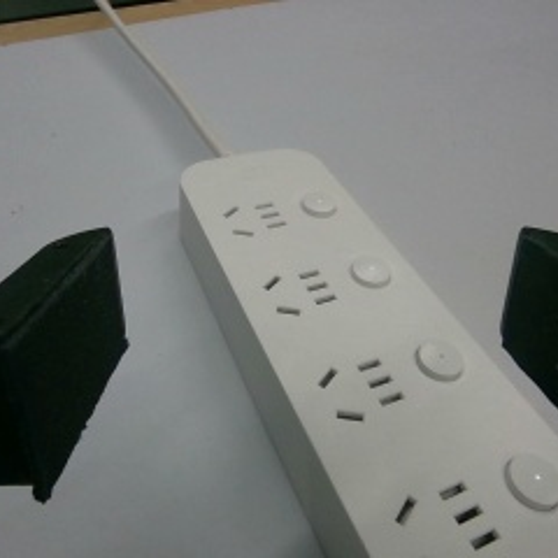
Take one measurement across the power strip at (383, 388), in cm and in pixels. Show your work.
Real size ≈ 7.5 cm
Edge pixels: (287, 471), (459, 324)
Size in the image = √((459 - 287)² + (471 - 324)²) = 226 px
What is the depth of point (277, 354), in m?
0.157
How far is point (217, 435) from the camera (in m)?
0.168
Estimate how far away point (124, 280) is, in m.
0.216
